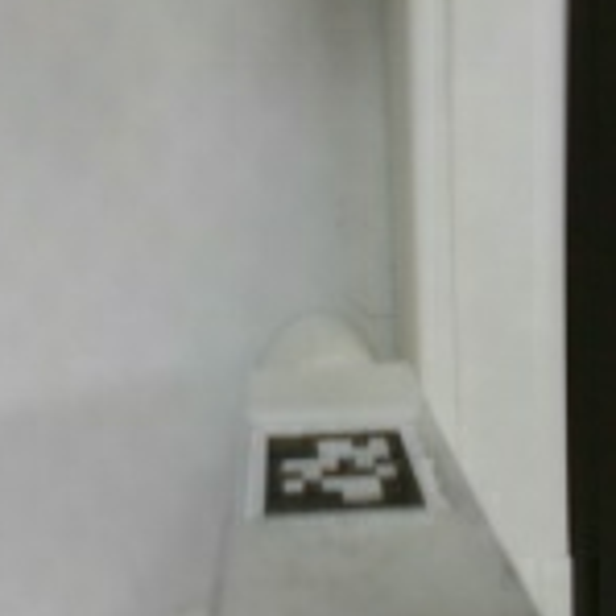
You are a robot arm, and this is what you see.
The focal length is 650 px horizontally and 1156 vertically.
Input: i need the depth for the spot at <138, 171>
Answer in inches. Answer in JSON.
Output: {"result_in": 6}
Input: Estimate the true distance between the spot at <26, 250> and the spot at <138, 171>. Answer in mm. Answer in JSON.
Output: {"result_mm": 26}
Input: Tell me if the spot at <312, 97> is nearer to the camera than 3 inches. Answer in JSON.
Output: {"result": false}
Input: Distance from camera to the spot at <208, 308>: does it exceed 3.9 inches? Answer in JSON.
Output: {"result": true}
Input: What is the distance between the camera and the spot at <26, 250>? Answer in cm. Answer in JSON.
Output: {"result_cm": 14}
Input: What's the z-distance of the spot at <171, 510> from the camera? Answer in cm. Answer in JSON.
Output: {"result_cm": 15}
